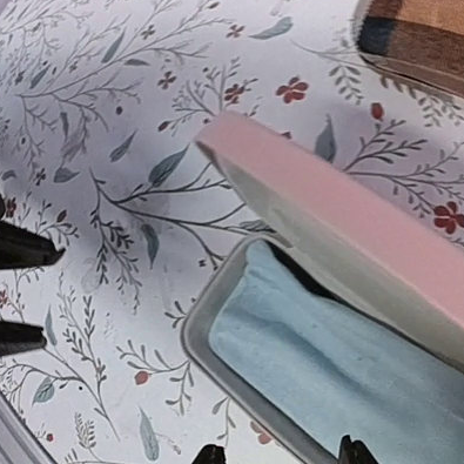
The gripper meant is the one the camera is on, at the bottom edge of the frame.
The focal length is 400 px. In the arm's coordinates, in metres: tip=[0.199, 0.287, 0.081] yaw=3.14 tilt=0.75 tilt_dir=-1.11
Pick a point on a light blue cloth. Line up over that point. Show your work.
Light blue cloth: at (336, 371)
Going straight down, the gripper lands at: (345, 413)
Error right in the picture ~ -0.003 m
Error up in the picture ~ 0.018 m
Picture right, in the arm's axes = (cos(yaw), sin(yaw)) = (cos(3.14), sin(3.14)) = (-1.000, 0.002)
Picture up, in the arm's axes = (-sin(yaw), cos(yaw)) = (-0.002, -1.000)
Move = error right * picture right + error up * picture up = -0.003 * (-1.000, 0.002) + 0.018 * (-0.002, -1.000) = (0.003, -0.018) m
New position = tip + move = (0.199, 0.287) + (0.003, -0.018) = (0.202, 0.269) m
Distance to move = sqrt(0.003**2 + (-0.018)**2) = 0.018 m
Lined up before moving (within 0.02 m)? 0.018 < 0.02, so yes
